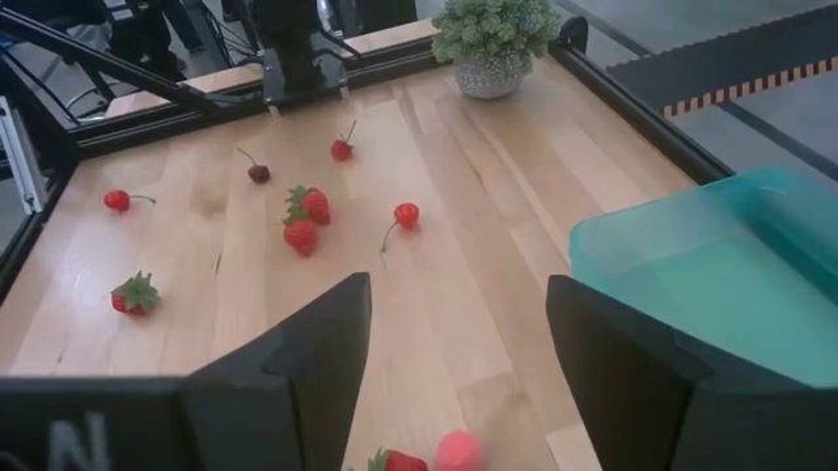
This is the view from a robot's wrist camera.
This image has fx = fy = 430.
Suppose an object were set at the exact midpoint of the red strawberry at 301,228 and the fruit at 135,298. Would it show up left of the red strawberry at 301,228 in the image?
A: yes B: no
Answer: A
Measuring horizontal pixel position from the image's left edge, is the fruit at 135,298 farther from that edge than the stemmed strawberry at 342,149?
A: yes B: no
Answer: B
